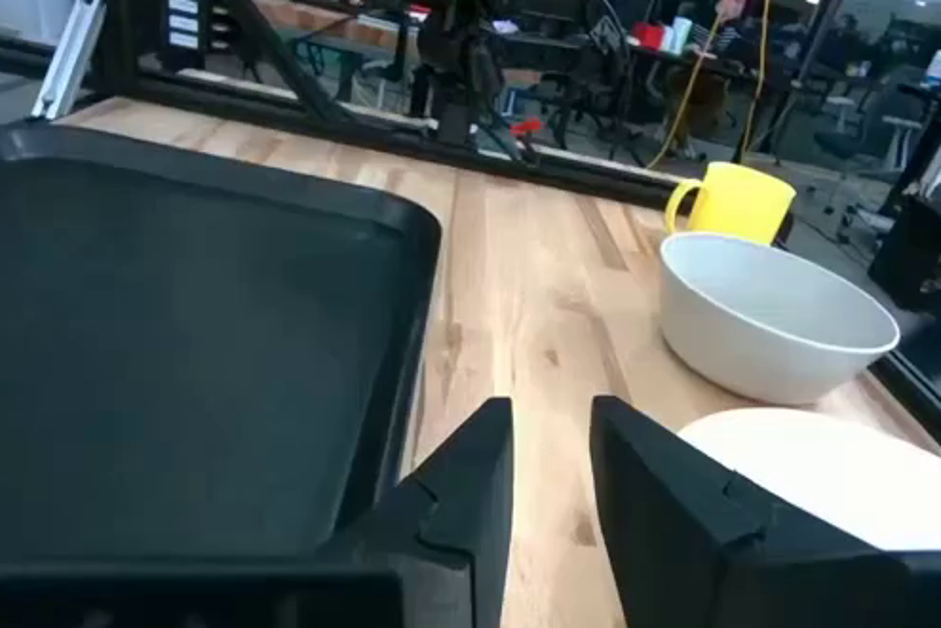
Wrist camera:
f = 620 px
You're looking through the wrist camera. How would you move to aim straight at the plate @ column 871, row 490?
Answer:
0.197 m right; 0.153 m down
